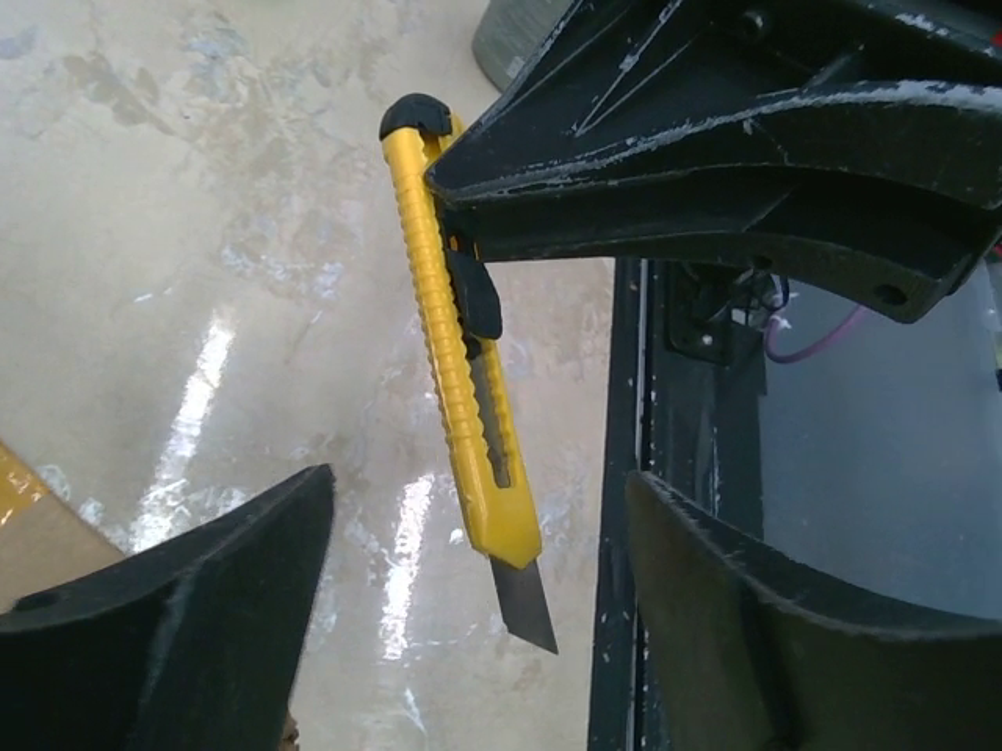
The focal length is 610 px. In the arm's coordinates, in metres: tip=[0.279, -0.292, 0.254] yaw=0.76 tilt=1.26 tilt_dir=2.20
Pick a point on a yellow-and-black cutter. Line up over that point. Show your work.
Yellow-and-black cutter: pixel (454, 288)
Spot straight below the gripper: (477, 481)
Gap right in the image ≈ -0.012 m
Gap up in the image ≈ 0.042 m
Image right, in the arm's axes = (cos(yaw), sin(yaw)) = (cos(0.76), sin(0.76)) = (0.725, 0.689)
Image up, in the arm's axes = (-sin(yaw), cos(yaw)) = (-0.689, 0.725)
Move = gap right · image right + gap up · image up = -0.012 · (0.725, 0.689) + 0.042 · (-0.689, 0.725) = (-0.038, 0.022) m
New position = tip + move = (0.279, -0.292) + (-0.038, 0.022) = (0.241, -0.270) m
Length of the move = √((-0.038)² + 0.022²) = 0.044 m
Lined up before the move (within 0.02 m)? 0.044 ≥ 0.02, so no
